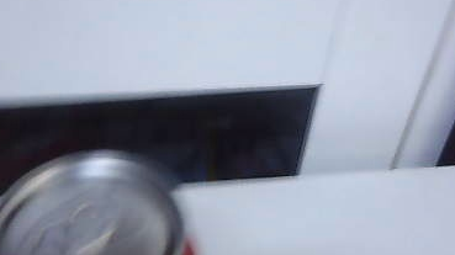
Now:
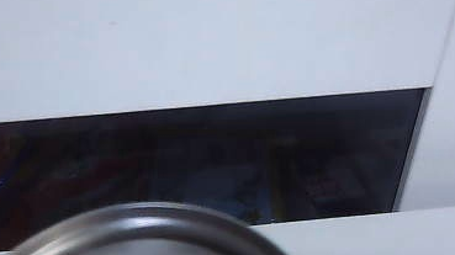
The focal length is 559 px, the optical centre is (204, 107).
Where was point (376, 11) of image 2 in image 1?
[280, 29]
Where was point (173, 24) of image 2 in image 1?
[128, 33]
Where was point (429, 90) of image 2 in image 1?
[318, 88]
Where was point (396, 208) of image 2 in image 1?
[297, 176]
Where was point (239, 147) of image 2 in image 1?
[176, 126]
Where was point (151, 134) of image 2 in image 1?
[107, 115]
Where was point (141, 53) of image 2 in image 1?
[102, 54]
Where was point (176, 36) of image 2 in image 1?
[130, 42]
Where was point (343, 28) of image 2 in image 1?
[255, 40]
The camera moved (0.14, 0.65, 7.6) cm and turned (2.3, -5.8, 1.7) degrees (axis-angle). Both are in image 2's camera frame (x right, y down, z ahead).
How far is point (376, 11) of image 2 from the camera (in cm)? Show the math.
Same point in image 1: (280, 29)
Lens distortion: small
With the camera's turn undone = (280, 29) rotated by (-2.3, 5.8, -1.7) degrees = (336, 47)
Disparity in x = 336 − 376 = -40 px
Pixels from centre = 336 − 204 = 132 px
Depth = (focal length × move right − pixels from centre × move ahead) / disparity = (559 × 0.14 − 132 × 7.6) / (-40) = (78.26 − 1003.2) / (-40) = -924.94 / (-40) = 23.1 cm
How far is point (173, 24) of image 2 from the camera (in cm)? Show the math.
Same point in image 1: (128, 33)
Lens distortion: small
With the camera's turn undone = (128, 33) rotated by (-2.3, 5.8, -1.7) degrees = (183, 58)
Disparity in y = 58 − 24 = 34 px
Pixels from centre = 58 − 107 = -49 px
Depth = (focal length × move down − pixels from centre × move ahead) / disparity = (559 × 0.65 − (-49) × 7.6) / 34 = (363.35 − (-372.4)) / 34 = 735.75 / 34 = 21.6 cm
